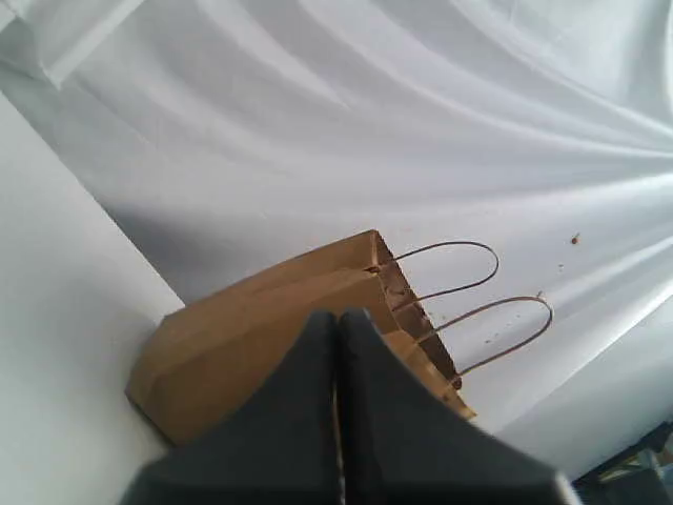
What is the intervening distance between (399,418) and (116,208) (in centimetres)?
79.7

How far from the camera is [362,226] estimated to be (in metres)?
0.876

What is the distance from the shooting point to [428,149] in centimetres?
88.7

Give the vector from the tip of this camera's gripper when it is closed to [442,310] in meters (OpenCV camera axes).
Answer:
(0.190, 0.114, 0.803)

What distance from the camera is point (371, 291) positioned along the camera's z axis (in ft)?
1.087

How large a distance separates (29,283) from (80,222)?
146mm

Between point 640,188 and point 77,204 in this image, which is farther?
point 640,188

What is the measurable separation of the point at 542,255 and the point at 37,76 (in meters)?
0.841

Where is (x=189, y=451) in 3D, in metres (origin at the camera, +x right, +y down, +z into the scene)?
(-0.017, 0.026, 0.061)

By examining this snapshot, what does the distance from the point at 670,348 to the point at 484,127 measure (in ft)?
1.834

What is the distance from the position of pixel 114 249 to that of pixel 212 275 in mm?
255

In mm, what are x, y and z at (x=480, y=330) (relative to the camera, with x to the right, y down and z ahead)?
(255, 179, 912)

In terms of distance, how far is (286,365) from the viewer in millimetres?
89

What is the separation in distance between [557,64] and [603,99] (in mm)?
107

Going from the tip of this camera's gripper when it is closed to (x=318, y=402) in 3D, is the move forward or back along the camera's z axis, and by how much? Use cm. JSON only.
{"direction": "back", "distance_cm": 4.3}

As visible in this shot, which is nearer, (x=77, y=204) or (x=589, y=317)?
(x=77, y=204)

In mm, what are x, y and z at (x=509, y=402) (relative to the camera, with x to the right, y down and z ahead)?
(307, 304, 916)

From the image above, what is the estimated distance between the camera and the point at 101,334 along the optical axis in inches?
19.38

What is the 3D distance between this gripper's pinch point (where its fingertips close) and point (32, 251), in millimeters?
458

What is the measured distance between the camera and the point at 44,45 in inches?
26.75

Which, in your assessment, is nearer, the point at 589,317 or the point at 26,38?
the point at 26,38

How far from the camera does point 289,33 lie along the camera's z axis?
0.787 meters

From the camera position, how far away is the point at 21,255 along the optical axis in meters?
0.465

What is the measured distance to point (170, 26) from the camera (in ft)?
2.459

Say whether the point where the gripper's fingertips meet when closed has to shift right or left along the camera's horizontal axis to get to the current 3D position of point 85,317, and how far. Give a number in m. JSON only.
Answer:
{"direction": "left", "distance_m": 0.234}
